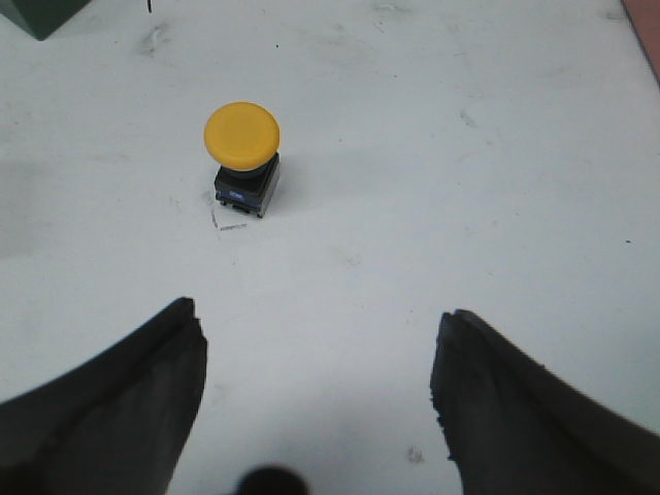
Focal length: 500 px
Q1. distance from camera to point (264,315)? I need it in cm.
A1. Maybe 30.2 cm.

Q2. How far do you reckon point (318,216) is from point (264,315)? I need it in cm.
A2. approx 7.1 cm

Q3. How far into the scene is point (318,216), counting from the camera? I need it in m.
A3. Close to 0.325 m.

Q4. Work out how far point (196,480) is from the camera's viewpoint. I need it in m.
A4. Somewhere near 0.271 m.

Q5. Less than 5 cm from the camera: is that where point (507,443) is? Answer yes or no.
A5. No

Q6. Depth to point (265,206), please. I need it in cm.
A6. The camera is 31.7 cm from point (265,206).

